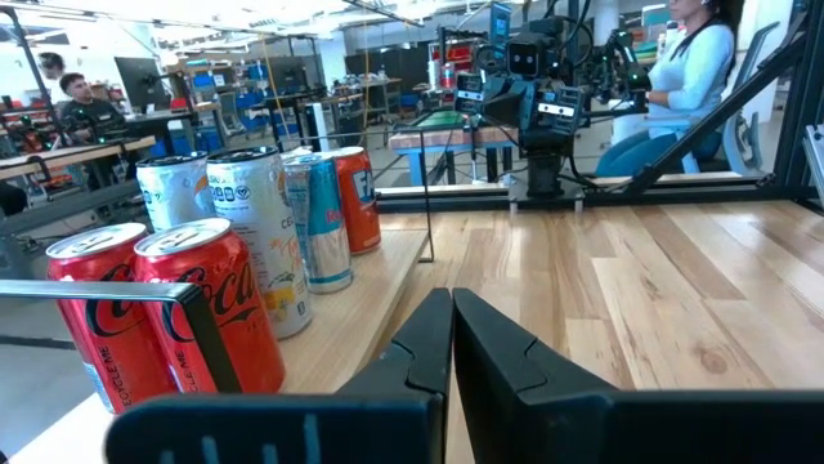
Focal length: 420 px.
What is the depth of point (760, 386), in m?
0.307
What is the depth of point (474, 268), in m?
0.546
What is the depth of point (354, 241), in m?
0.500
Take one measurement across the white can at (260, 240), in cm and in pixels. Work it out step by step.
Physical size ≈ 15.3 cm
Endpoints: (241, 152), (282, 336)
Apparent size = √((282 - 241)² + (336 - 152)²) = 189 px
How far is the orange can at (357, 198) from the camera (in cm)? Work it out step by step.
Physical size ≈ 12.3 cm
Endpoints: (350, 147), (366, 250)
Apparent size = √((366 - 350)² + (250 - 147)²) = 104 px
Distance = focal length × physical size / apparent size = 420 × 12.3 / 104 = 49.7 cm
